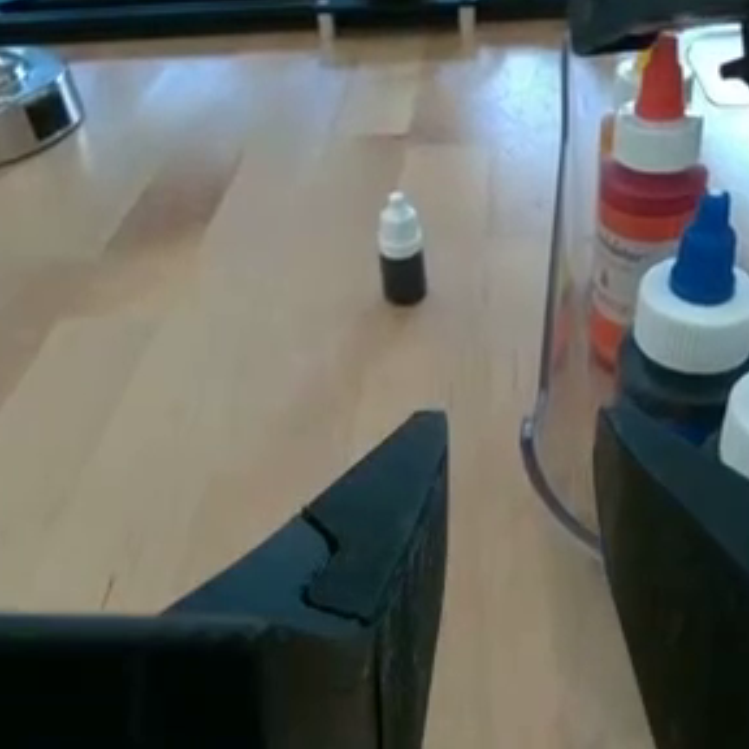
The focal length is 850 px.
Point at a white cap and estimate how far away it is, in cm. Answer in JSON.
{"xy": [399, 219], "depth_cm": 34.5}
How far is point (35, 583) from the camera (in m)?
0.260
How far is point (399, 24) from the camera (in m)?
0.654
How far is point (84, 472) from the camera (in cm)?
29.8
